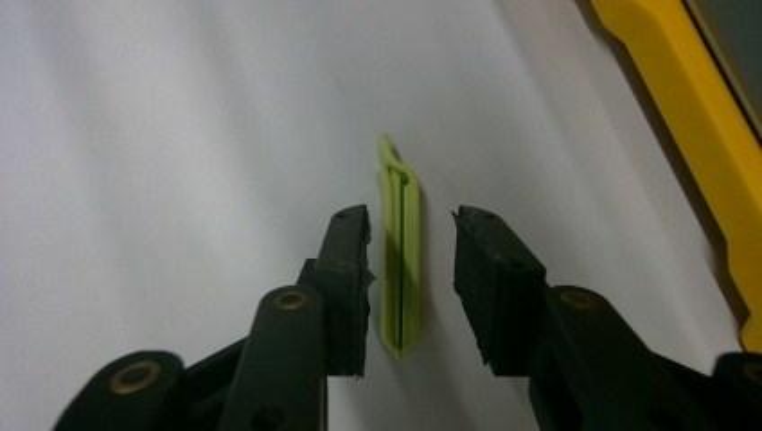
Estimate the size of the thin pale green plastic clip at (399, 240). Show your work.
Physical size ≈ 6.1 cm
Opposite edges: (399, 162), (401, 356)
Size in the image = √((401 - 399)² + (356 - 162)²) = 194 px
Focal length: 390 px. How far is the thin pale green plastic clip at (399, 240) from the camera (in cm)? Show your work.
Distance = focal length × physical size / size in the image = 390 × 6.1 / 194 = 12.3 cm
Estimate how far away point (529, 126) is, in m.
0.140
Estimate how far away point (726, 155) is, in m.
0.119
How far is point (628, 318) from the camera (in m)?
0.131
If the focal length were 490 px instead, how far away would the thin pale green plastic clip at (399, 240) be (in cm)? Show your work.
Distance = focal length × physical size / size in the image = 490 × 6.1 / 194 = 15.4 cm
